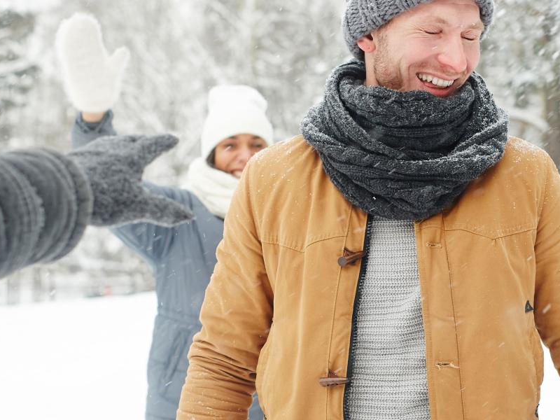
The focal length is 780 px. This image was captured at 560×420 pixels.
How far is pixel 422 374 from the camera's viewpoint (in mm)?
1607

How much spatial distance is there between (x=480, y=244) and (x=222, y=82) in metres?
16.1

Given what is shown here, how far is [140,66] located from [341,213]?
18.1 m

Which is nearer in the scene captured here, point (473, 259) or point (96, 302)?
point (473, 259)

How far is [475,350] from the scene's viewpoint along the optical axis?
1.55 meters

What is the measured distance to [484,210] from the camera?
64.1 inches

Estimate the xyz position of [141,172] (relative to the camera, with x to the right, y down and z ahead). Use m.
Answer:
(-0.21, -0.06, 1.29)

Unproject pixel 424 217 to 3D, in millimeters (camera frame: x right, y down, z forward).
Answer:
(302, 15, 1620)

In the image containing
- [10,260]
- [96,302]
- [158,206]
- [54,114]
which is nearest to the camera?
[10,260]

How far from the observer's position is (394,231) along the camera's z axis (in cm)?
168

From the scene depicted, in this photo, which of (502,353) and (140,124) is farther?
(140,124)

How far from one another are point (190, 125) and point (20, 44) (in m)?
3.73

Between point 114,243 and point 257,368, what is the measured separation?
64.2ft

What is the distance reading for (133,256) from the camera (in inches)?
829

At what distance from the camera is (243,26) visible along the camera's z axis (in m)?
17.9

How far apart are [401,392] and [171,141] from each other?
0.68 metres

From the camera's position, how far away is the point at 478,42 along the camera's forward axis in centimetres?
190

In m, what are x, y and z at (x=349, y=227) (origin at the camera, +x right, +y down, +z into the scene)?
(0.15, 0.04, 1.67)

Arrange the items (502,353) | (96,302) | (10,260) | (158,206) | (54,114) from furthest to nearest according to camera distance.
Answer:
(54,114), (96,302), (502,353), (158,206), (10,260)

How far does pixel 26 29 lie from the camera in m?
17.4

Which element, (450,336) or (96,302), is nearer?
(450,336)

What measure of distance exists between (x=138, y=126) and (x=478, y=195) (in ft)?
57.2

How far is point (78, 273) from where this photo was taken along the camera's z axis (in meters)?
22.4
